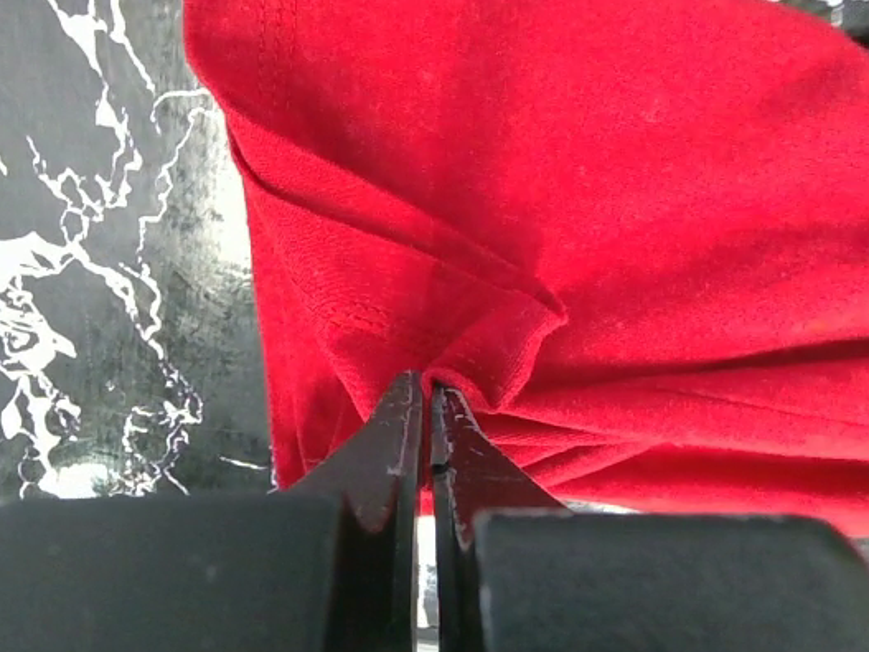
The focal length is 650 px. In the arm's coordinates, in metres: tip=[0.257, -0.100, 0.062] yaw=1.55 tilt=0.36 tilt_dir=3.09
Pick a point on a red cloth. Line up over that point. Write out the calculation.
Red cloth: pixel (627, 200)
Where the gripper would land: (429, 340)
Error right in the image ~ 0.052 m
Error up in the image ~ 0.032 m
Image right, in the arm's axes = (cos(yaw), sin(yaw)) = (cos(1.55), sin(1.55)) = (0.021, 1.000)
Image up, in the arm's axes = (-sin(yaw), cos(yaw)) = (-1.000, 0.021)
Move = error right * image right + error up * image up = 0.052 * (0.021, 1.000) + 0.032 * (-1.000, 0.021) = (-0.031, 0.053) m
Goal = tip + move = (0.257, -0.100) + (-0.031, 0.053) = (0.226, -0.047) m
Length of the move = sqrt((-0.031)**2 + 0.053**2) = 0.061 m
Lined up before moving (within 0.02 m)? 0.061 >= 0.02, so no
